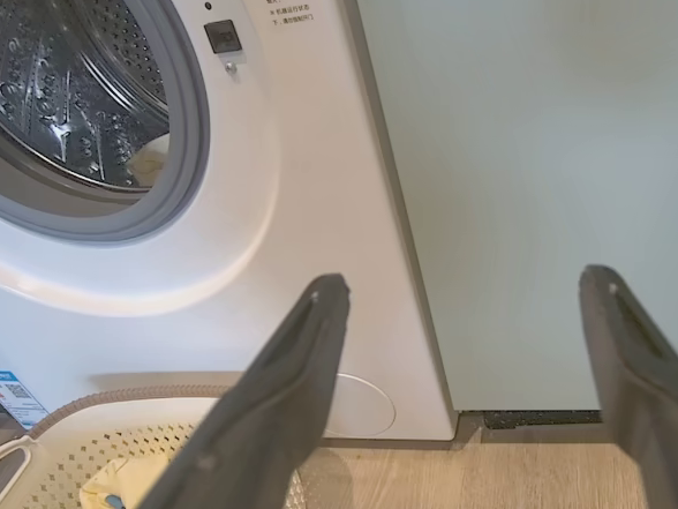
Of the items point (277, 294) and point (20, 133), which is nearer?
point (277, 294)

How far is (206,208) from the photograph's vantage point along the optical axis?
1.761 ft

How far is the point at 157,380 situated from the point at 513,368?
402 mm

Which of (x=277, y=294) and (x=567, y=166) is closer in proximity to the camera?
(x=567, y=166)

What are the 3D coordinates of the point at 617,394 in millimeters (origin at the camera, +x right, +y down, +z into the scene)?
(41, 21, 78)

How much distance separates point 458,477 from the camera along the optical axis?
2.022 feet

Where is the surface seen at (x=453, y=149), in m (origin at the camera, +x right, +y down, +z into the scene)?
(0.084, -0.077, 0.406)

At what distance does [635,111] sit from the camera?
0.346 meters

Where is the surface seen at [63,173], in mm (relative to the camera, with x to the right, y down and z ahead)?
(-293, -89, 677)

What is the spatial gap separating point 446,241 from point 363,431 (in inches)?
11.47

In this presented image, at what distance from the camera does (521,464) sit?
1.975ft

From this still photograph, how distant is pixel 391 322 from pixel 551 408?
18.8 cm

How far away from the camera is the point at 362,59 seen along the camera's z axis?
0.397 m

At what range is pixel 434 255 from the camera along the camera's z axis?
0.471m

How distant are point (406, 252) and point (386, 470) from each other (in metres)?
0.301

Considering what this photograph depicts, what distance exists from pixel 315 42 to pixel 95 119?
41.6 centimetres

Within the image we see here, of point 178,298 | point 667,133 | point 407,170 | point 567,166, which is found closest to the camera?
point 667,133

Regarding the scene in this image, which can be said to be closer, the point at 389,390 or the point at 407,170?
the point at 407,170

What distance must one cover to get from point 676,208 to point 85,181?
60.3 cm

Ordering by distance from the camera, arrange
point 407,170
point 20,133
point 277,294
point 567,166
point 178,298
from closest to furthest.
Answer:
point 567,166 < point 407,170 < point 277,294 < point 178,298 < point 20,133

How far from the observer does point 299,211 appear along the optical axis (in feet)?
1.588

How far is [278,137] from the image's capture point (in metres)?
0.448

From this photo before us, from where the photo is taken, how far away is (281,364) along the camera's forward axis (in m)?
0.085
